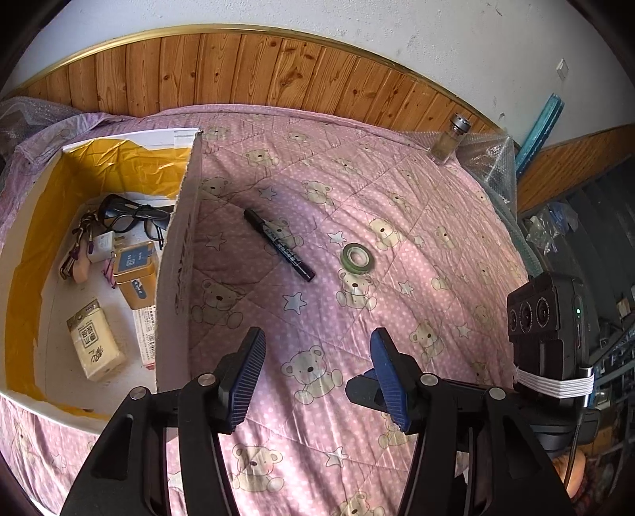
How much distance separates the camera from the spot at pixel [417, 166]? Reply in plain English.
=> The spot at pixel [417, 166] sits 593 millimeters from the camera.
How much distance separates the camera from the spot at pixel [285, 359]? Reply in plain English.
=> The spot at pixel [285, 359] sits 251 millimeters from the camera.
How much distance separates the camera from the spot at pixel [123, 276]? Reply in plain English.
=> The spot at pixel [123, 276] sits 181 millimeters from the camera.
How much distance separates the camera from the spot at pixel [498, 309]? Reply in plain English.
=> The spot at pixel [498, 309] sits 404 millimeters from the camera.
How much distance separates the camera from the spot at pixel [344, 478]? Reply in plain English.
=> The spot at pixel [344, 478] sits 192 millimeters from the camera.
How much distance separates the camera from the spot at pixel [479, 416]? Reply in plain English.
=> The spot at pixel [479, 416] sits 60 millimeters from the camera.
